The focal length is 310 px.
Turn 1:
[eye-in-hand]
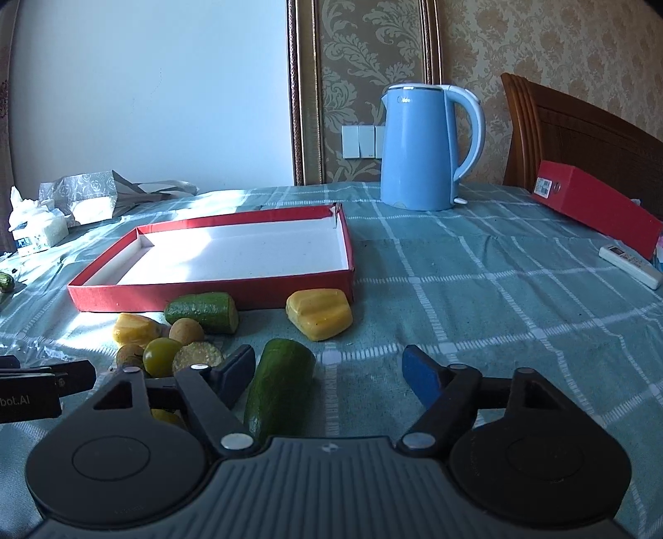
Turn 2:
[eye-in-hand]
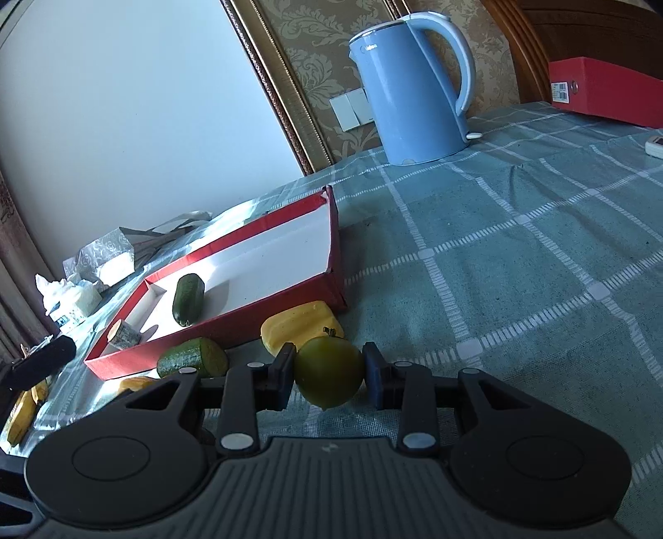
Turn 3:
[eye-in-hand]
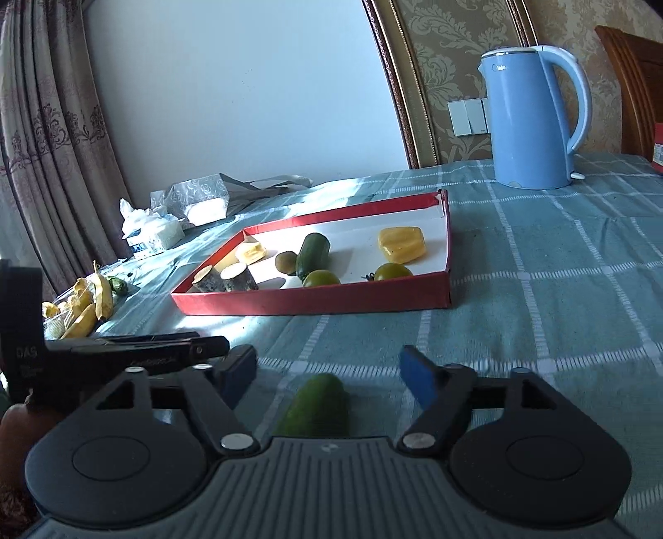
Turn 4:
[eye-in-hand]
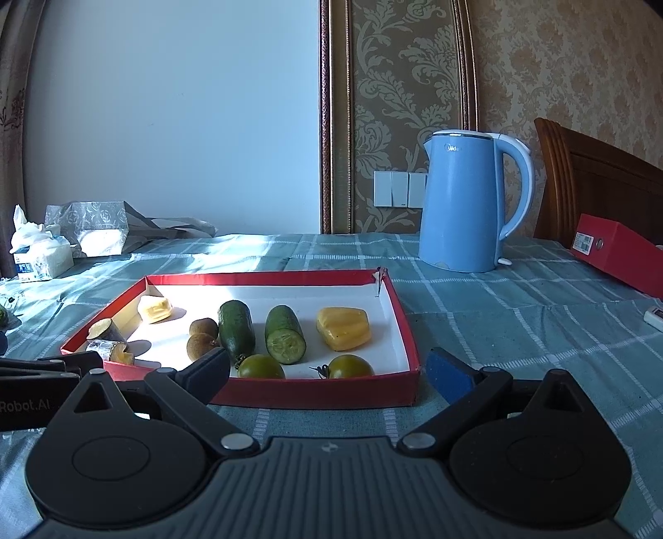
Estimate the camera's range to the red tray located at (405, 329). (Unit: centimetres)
25.4 centimeters
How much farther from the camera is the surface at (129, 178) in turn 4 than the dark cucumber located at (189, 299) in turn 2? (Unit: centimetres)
50.1 centimeters
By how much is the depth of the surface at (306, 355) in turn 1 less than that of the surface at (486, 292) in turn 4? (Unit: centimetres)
21.2 centimeters
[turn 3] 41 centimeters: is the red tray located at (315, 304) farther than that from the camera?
No
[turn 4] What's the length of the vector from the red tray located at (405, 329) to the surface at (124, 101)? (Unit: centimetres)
104.0 centimeters
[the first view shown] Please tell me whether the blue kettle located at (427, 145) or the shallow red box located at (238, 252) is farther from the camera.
The blue kettle
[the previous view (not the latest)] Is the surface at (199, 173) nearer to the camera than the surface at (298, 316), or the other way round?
The surface at (298, 316)
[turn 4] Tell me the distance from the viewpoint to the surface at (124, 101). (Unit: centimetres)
71.1 centimeters
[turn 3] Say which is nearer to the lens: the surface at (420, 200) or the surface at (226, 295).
The surface at (226, 295)
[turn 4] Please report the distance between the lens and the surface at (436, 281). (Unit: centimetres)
43.6 centimeters
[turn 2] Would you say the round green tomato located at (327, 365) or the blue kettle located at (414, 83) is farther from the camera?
The blue kettle
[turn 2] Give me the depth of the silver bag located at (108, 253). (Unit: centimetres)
62.4 centimeters
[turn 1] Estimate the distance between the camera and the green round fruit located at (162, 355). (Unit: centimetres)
17.7 centimeters
